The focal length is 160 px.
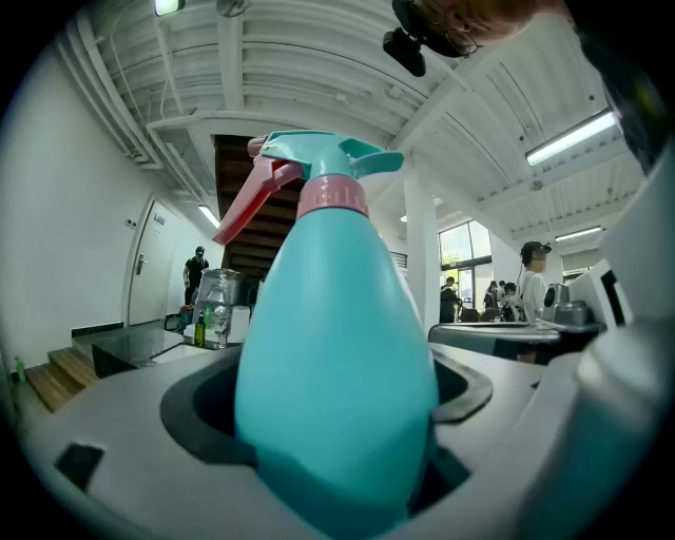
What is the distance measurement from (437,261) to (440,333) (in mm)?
1518

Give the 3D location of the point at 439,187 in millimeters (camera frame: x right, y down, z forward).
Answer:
(1289, -1035, 1684)

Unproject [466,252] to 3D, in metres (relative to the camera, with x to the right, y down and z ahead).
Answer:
(5.483, -0.682, 5.647)

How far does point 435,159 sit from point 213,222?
4.194 meters

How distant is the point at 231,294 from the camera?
1.699 meters

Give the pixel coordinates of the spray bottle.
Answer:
(338, 391)

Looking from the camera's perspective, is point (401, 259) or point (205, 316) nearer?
point (205, 316)

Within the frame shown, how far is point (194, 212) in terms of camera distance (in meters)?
2.675

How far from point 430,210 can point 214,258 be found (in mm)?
4900

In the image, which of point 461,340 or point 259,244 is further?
point 259,244

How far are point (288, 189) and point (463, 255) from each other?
7193 mm

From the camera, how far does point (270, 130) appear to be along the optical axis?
115.3 cm

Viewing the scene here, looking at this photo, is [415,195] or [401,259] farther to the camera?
[401,259]

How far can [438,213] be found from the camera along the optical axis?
587.0 cm

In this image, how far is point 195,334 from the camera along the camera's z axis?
663 mm

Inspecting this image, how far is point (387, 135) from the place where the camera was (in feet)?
4.592

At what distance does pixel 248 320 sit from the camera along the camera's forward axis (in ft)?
4.509

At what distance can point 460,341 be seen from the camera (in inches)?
3.77
